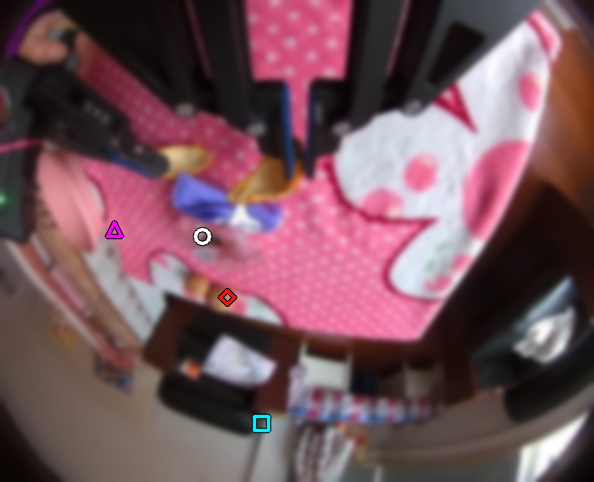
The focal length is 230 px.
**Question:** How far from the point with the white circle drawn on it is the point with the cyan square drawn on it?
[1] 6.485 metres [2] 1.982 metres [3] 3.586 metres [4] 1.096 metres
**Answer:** [2] 1.982 metres

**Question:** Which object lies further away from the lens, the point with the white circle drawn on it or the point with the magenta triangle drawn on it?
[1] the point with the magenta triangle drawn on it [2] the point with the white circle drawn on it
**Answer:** [1] the point with the magenta triangle drawn on it

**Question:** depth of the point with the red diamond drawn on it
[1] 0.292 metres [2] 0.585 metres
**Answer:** [1] 0.292 metres

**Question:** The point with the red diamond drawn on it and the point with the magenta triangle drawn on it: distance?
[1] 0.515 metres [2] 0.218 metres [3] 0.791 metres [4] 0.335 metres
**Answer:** [2] 0.218 metres

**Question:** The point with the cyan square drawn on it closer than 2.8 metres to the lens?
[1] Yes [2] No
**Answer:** [1] Yes

